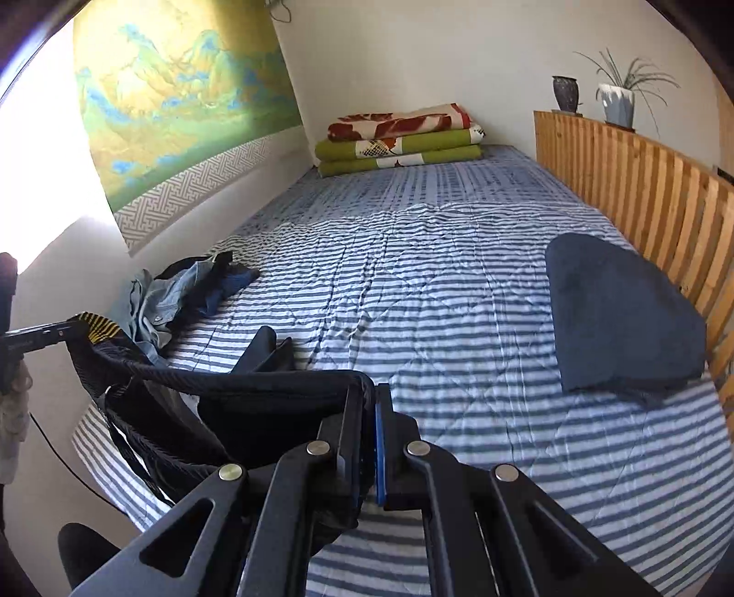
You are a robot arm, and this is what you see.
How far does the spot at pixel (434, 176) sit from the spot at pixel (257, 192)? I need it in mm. 829 millimeters
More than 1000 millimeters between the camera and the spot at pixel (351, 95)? yes
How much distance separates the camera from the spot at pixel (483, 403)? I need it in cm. 30.4 centimeters
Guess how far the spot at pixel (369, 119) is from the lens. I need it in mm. 1281 millimeters
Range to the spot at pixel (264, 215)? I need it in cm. 115.0 centimeters
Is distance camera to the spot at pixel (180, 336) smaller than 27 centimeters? no
